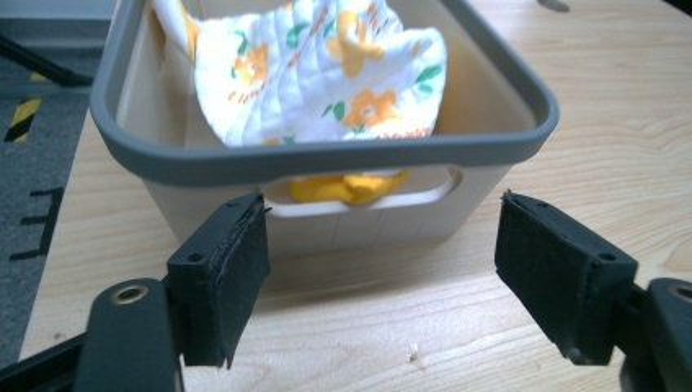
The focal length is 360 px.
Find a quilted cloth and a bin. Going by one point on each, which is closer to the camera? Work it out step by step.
Quilted cloth: pixel (315, 72), depth ≈ 15.1 cm
Bin: pixel (498, 110), depth ≈ 19.6 cm
Depths: 15.1 < 19.6
Closer to the camera: quilted cloth
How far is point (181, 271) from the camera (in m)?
0.066
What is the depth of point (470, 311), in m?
0.191
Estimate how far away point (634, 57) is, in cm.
42.6
